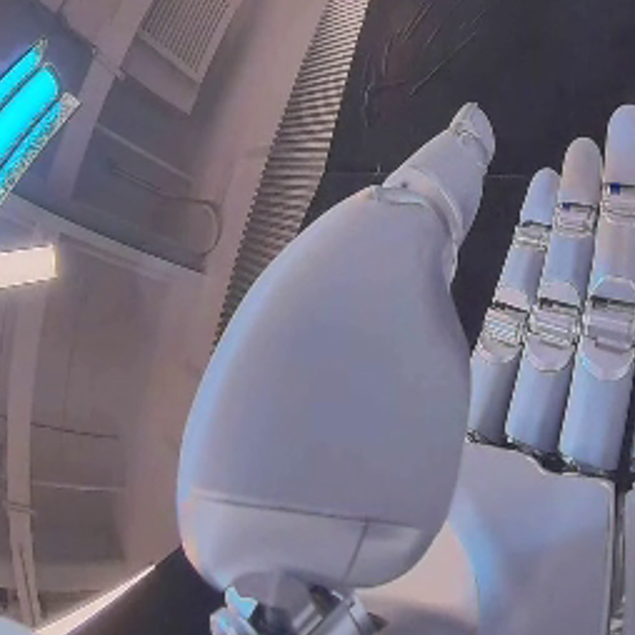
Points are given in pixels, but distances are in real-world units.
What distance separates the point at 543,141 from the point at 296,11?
1594 millimetres

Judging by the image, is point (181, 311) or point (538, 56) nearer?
point (538, 56)

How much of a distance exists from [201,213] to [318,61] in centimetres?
90.0

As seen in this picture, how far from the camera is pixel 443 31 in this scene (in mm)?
857

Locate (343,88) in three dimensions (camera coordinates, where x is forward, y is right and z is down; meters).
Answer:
(1.195, 0.068, -0.696)

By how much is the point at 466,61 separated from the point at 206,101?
5.067 feet

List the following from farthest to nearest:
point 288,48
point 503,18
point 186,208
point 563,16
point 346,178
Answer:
point 186,208
point 288,48
point 346,178
point 503,18
point 563,16

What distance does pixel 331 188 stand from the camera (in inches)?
45.11

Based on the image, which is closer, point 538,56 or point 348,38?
point 538,56

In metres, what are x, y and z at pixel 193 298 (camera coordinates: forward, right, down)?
(1.752, -0.635, -0.061)

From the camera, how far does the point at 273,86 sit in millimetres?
1609

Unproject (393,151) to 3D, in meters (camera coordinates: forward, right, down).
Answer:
(0.955, 0.216, -0.400)

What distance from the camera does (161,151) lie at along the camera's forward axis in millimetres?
1840

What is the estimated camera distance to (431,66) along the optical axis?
87.8 cm

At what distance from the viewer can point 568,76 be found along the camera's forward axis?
1.822ft

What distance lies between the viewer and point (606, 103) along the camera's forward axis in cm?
48.5

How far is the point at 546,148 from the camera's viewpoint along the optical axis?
60.2cm

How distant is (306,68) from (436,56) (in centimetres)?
77.0

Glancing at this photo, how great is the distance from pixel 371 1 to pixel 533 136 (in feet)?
3.09

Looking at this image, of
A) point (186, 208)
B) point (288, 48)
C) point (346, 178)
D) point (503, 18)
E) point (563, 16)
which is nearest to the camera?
point (563, 16)

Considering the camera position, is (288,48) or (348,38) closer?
(348,38)

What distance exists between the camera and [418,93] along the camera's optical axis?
0.90m

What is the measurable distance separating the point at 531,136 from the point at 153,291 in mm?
1858
